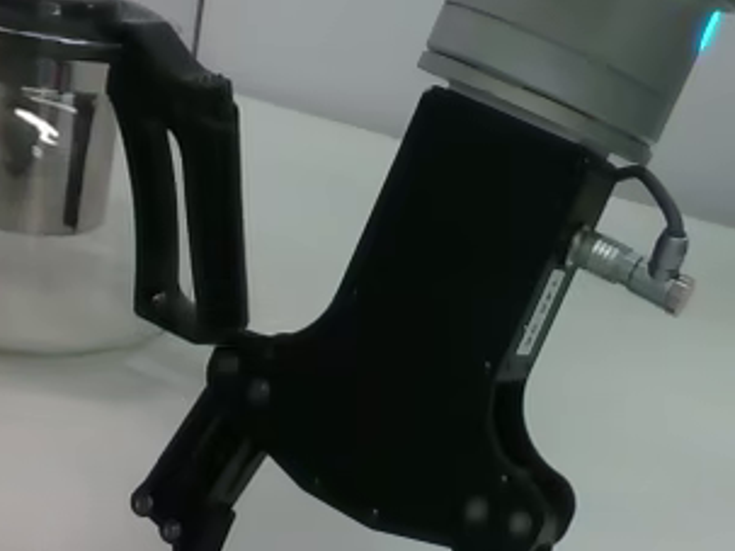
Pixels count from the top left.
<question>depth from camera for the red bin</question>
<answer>Can't see any red bin</answer>
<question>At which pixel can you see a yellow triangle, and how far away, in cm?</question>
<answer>Yellow triangle not found</answer>
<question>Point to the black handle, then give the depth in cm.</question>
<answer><214, 200>, 48.8 centimetres</answer>
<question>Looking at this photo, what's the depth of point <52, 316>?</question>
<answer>~52.5 centimetres</answer>
